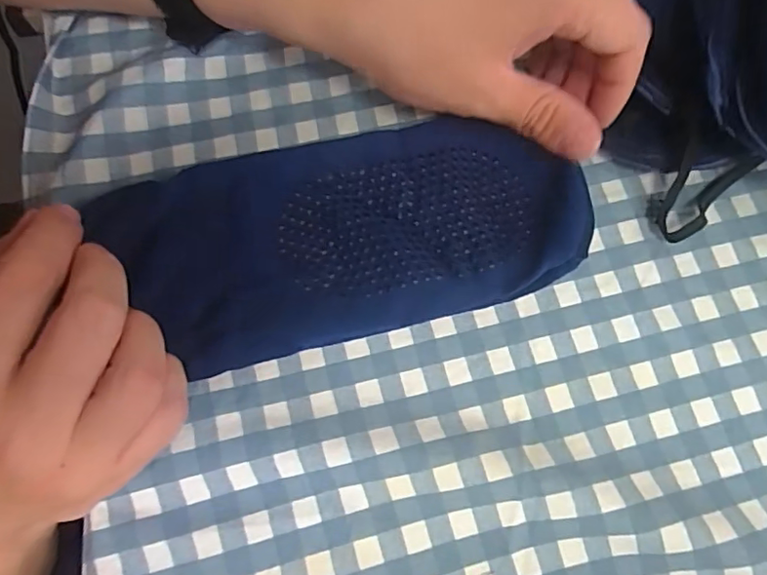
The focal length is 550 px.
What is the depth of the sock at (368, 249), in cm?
22.4
